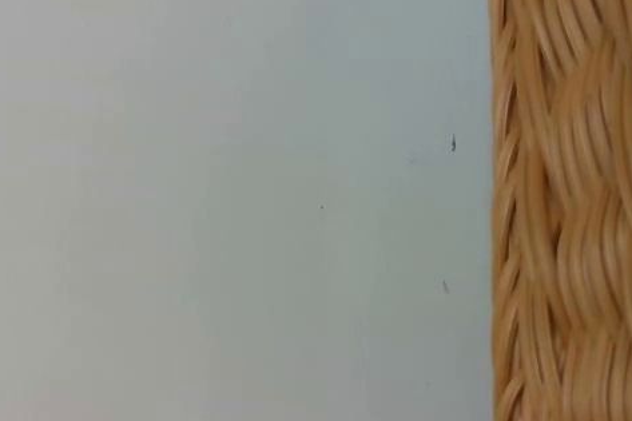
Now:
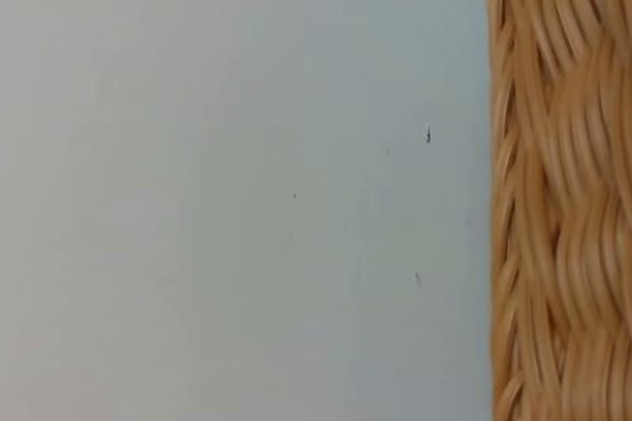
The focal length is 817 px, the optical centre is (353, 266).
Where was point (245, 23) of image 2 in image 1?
[268, 34]
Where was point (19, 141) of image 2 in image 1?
[50, 155]
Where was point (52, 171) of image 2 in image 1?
[83, 185]
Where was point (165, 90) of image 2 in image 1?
[190, 102]
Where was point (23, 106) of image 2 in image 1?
[53, 121]
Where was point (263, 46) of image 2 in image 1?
[286, 56]
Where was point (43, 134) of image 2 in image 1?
[73, 148]
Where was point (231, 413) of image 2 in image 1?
[261, 420]
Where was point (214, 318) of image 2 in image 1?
[242, 327]
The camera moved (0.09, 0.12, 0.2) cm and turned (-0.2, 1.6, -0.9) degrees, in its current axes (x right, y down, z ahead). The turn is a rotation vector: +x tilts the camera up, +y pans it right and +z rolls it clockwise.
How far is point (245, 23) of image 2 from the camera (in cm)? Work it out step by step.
Same point in image 1: (268, 34)
Lens distortion: small
Corrected for the turn = (268, 34) rotated by (0.2, -1.6, 0.9) degrees = (248, 29)
Shift in y = 29 - 23 = 6 px, too small to triangulate
Estimated depth: about 29.8 cm
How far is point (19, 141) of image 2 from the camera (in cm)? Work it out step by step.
Same point in image 1: (50, 155)
Lens distortion: small
Corrected for the turn = (50, 155) rotated by (0.2, -1.6, 0.9) degrees = (25, 146)
Shift in x = 25 - 19 = 6 px, too small to triangulate
Estimated depth: about 24.9 cm
